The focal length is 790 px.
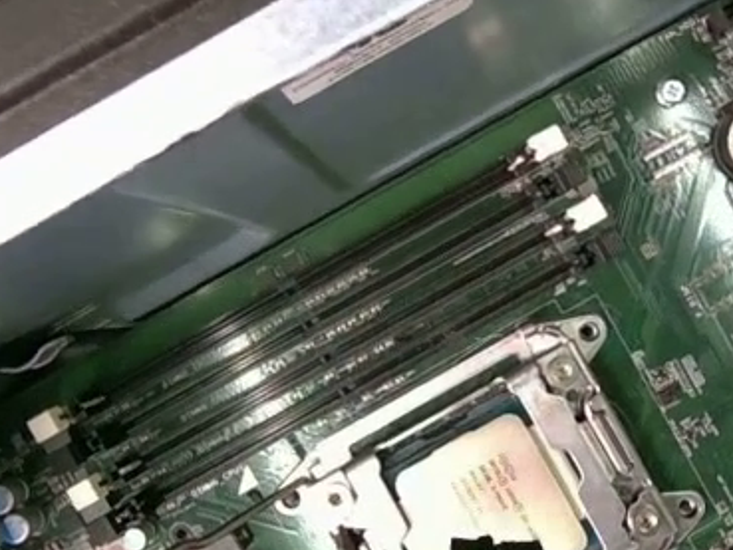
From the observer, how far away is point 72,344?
0.219m

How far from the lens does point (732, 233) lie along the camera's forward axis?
0.208 m

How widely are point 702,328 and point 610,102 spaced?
0.222 ft

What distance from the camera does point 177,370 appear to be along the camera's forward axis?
0.223 metres

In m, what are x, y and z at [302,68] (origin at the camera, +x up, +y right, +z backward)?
(0.018, -0.006, -0.070)

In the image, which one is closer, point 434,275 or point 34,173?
point 34,173

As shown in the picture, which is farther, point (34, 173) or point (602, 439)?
point (602, 439)

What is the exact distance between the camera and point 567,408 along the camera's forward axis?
0.206 metres

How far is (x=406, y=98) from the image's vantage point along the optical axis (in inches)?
5.92

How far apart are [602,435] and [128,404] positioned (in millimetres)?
129

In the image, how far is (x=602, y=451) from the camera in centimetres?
20.5

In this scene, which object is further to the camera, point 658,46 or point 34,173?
point 658,46

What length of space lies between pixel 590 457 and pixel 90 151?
16.8 centimetres

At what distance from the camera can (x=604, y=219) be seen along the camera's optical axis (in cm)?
20.0

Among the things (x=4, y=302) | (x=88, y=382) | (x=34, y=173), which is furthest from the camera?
(x=88, y=382)

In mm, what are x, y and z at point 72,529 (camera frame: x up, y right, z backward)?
(-71, -81, -227)

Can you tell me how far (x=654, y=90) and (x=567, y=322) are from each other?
0.226 ft

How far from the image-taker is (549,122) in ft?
0.697

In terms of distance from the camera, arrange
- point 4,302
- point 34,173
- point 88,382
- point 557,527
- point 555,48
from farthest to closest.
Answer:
1. point 88,382
2. point 557,527
3. point 555,48
4. point 4,302
5. point 34,173

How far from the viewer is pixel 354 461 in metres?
0.213

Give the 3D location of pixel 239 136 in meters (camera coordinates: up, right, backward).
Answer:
(0.020, -0.018, -0.117)

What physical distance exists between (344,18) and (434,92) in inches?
3.55

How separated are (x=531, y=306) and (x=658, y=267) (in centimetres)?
3.7
